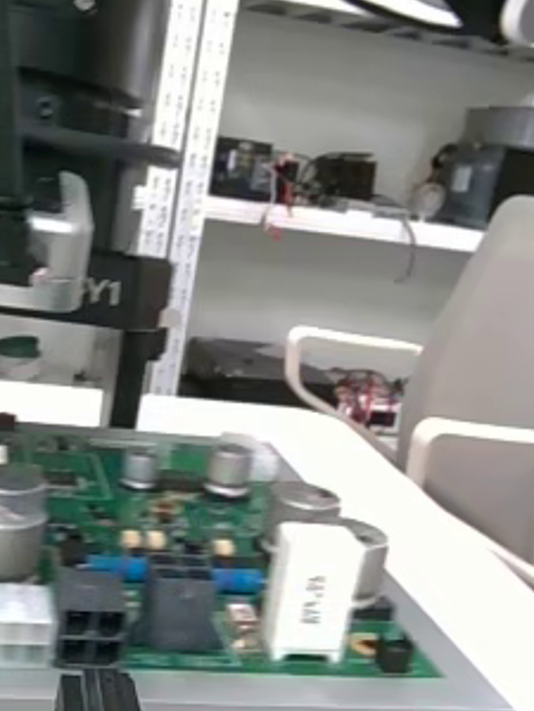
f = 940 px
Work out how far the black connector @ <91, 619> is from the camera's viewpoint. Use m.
The camera is 0.162 m from the black connector @ <91, 619>.
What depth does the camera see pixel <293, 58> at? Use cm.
It's 286.1 cm away.
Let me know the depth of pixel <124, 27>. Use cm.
Looks like 29.6 cm.
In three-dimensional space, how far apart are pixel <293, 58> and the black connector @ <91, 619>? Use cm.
My estimate is 285.2 cm.
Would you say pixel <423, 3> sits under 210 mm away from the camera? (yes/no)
no
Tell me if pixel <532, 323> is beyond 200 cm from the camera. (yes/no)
no
